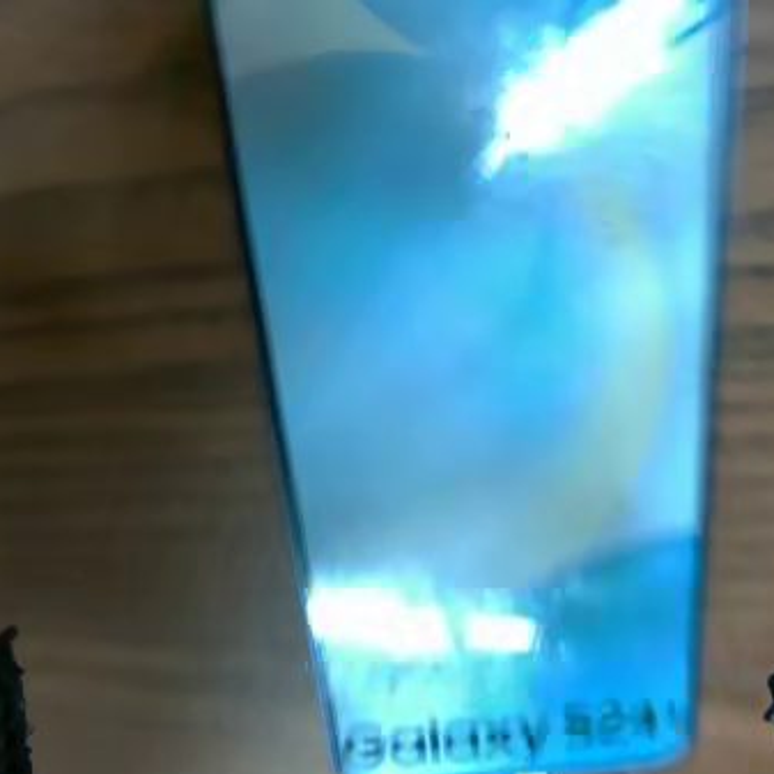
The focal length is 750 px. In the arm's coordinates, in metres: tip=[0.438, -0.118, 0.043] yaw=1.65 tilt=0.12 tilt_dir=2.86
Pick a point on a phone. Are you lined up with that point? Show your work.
Phone: at (481, 141)
Where the gripper would land: (368, 532)
Error right in the picture ≈ 0.015 m
Error up in the picture ≈ 0.065 m
Picture right, in the arm's axes = (cos(yaw), sin(yaw)) = (cos(1.65), sin(1.65)) = (-0.079, 0.997)
Picture up, in the arm's axes = (-sin(yaw), cos(yaw)) = (-0.997, -0.079)
Move = error right * picture right + error up * picture up = 0.015 * (-0.079, 0.997) + 0.065 * (-0.997, -0.079) = (-0.066, 0.010) m
Goal = tip + move = (0.438, -0.118) + (-0.066, 0.010) = (0.372, -0.108) m
Distance to move = sqrt((-0.066)^2 + 0.010^2) = 0.067 m
Lined up (within 0.02 m)? 0.067 >= 0.02, so no
